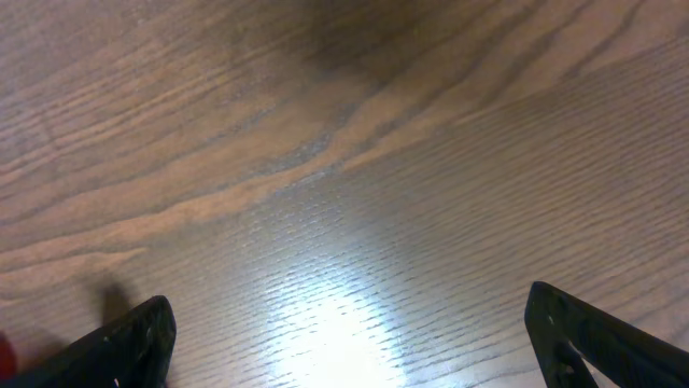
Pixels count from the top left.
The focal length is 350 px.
depth from camera for pixel [530, 320]
(in inches) Just the number.
3.7
Let me know whether pixel [545, 226] is farther from the camera than 5.8 inches. Reply YES or NO.
YES
Compute the norm of the vector from pixel [56, 78] to pixel [93, 283]. (in inches) Just the number.
5.4
